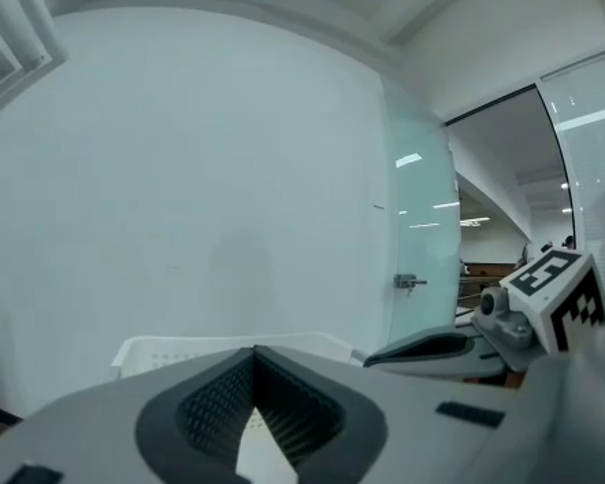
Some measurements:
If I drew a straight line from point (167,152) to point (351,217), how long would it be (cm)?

Approx. 95 cm.

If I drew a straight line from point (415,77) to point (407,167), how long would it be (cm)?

Approx. 124 cm.

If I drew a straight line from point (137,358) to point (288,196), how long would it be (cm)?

Approx. 85 cm.

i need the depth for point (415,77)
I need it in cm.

Approx. 172 cm.

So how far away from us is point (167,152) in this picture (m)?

Approx. 0.69 m.

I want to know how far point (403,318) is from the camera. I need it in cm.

Approx. 124 cm.

